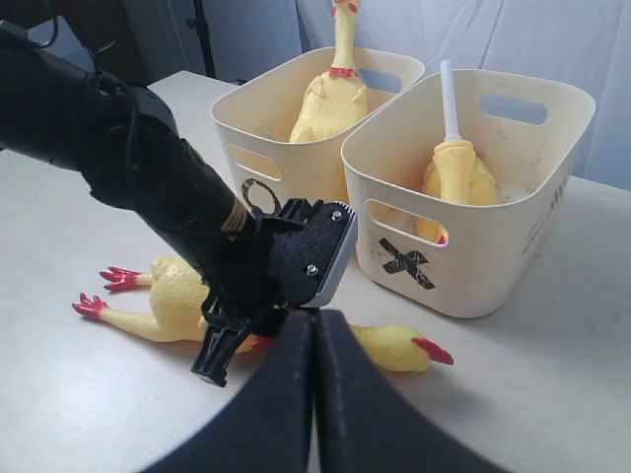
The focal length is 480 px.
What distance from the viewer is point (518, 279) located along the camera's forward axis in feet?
1.56

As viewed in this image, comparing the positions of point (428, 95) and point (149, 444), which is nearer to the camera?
point (149, 444)

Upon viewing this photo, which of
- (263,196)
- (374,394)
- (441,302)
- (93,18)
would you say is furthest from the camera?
(93,18)

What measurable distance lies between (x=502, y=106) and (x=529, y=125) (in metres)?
0.05

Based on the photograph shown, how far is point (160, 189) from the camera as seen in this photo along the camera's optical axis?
0.904 ft

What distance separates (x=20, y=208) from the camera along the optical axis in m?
0.69

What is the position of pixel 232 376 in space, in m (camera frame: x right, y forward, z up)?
(-0.072, 0.430, -0.142)

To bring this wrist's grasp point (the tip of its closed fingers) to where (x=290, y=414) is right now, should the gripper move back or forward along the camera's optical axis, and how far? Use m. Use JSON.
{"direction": "back", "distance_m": 0.047}

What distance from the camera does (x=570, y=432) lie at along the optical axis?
14.22 inches

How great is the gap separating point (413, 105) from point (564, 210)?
21.0cm

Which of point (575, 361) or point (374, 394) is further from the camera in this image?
point (575, 361)

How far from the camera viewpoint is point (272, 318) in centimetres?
33.9

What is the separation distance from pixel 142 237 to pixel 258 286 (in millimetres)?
334

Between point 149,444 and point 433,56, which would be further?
point 433,56

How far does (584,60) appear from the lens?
653mm

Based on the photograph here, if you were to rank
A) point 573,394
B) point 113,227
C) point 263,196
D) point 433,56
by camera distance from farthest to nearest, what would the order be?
point 433,56 → point 113,227 → point 263,196 → point 573,394

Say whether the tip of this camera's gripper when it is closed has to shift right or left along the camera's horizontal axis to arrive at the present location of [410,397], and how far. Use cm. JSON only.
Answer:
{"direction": "right", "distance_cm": 7.9}

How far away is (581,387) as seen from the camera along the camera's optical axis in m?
0.39

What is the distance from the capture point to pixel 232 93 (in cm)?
57.3

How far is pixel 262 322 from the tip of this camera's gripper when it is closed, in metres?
0.23

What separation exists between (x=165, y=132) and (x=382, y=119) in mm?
280

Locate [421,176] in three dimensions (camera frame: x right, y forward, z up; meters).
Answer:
(0.130, 0.588, 0.047)

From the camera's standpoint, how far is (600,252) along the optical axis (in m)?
0.50

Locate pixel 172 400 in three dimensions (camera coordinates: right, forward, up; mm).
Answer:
(-122, 419, -158)

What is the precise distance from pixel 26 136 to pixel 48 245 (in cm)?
41.9

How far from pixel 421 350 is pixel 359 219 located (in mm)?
129

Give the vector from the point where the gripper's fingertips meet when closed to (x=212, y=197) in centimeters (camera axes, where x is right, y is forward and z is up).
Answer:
(-6.2, 18.0, 4.3)
